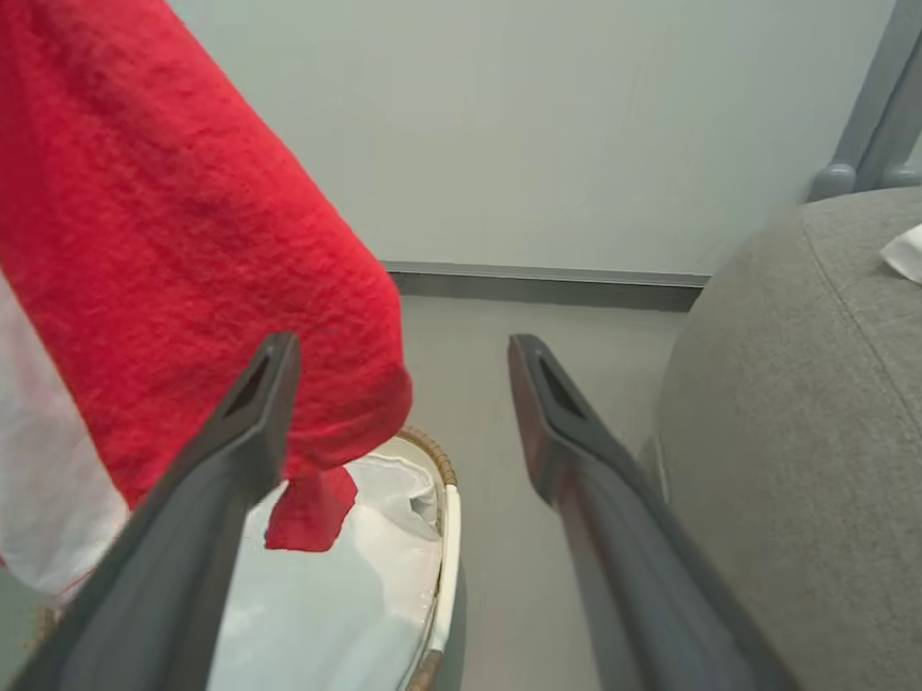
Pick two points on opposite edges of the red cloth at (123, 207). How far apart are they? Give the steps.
Real size ~ 7.3 cm
Edges: (1, 273), (270, 130)
Apparent size = sqrt((270 - 1)**2 + (273 - 130)**2) = 305 px
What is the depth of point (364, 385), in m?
0.155
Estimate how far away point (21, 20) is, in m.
0.119
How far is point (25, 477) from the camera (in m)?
0.126
